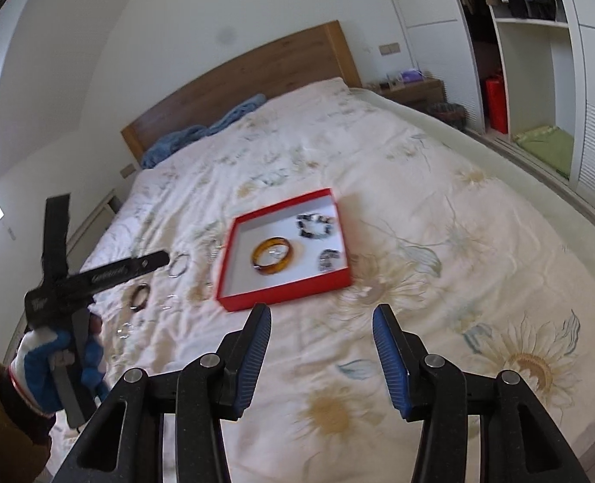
Q1. How far away from the viewer does point (469, 89) sit? No need to be exact.
A1. 1129 millimeters

Q2. how far point (273, 228) from point (292, 310)
No need to be exact.
A2. 204 millimeters

Q3. is point (292, 310) nearer to camera compared to point (273, 228)
A3. Yes

Q4. Using depth, how far is point (294, 56) from point (419, 241)? No need to be exact.
A4. 1773 millimeters

Q5. what is distance between point (424, 143) and point (323, 307)
No need to be exact.
A5. 433 millimeters

Q6. Camera-to-point (424, 143) range? No need to be exact.
A6. 519 millimeters

